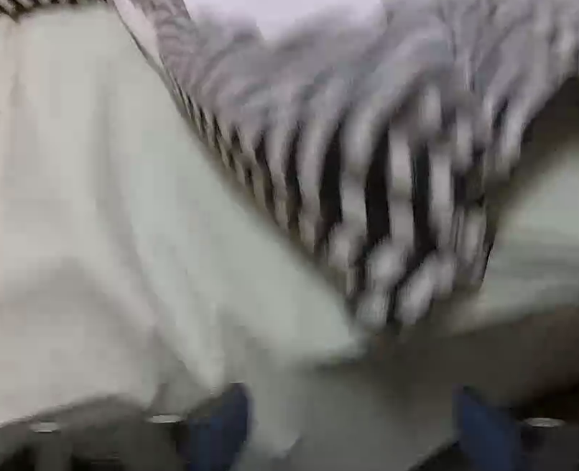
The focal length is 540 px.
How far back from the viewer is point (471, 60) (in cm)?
24.2

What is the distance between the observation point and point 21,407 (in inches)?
8.51

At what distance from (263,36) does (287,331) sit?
0.174 m

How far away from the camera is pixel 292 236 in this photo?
24.3cm

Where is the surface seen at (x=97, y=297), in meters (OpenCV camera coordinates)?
(-0.091, 0.028, 0.239)

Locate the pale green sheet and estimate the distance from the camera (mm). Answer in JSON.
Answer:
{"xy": [11, 231], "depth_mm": 267}

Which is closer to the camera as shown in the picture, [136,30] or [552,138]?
[552,138]

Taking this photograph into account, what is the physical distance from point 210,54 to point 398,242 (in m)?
0.164

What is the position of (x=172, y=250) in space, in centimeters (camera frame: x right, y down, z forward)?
(-5.5, 0.7, 24.9)

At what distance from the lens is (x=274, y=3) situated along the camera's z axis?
1.071 ft

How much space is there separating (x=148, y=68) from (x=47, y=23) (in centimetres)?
12.8

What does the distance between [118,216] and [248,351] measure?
0.325 feet

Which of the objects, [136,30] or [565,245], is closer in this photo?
[565,245]

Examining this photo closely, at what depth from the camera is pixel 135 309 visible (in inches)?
9.23

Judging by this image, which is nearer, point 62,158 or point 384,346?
point 384,346

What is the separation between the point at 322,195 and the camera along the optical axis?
219 mm

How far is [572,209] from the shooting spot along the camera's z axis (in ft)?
0.763

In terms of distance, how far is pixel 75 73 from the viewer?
32.5 cm
